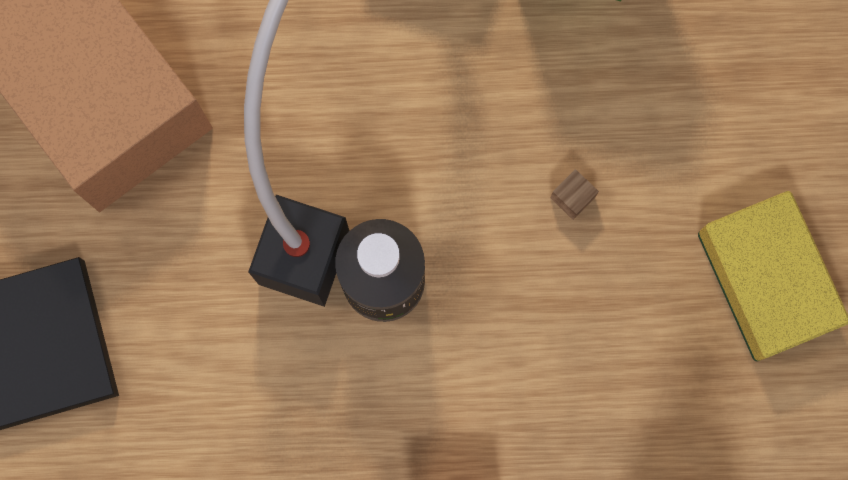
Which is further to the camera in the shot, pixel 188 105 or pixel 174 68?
pixel 174 68

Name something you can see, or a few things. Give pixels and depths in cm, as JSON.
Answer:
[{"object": "bottle", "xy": [381, 269], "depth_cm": 105.3}]

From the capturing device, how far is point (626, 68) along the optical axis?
121.9cm

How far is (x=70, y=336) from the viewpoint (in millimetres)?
1161

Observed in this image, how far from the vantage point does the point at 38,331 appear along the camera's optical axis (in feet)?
3.811

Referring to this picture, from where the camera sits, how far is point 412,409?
1.172 meters

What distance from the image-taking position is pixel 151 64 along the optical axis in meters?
1.125

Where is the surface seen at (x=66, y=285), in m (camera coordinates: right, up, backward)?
(-0.283, -0.036, -1.168)

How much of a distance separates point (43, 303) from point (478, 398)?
0.352m

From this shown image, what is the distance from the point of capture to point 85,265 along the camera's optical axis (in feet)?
3.901

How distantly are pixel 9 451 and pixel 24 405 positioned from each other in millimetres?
44

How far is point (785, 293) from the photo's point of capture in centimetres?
114.8

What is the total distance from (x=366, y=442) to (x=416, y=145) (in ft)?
0.801

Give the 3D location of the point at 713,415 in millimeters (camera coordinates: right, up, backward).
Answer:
(230, -139, -1171)

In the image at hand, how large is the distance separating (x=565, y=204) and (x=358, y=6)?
0.792ft

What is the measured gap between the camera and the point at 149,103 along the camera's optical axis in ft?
3.676

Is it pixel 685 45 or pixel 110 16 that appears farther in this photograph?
pixel 685 45
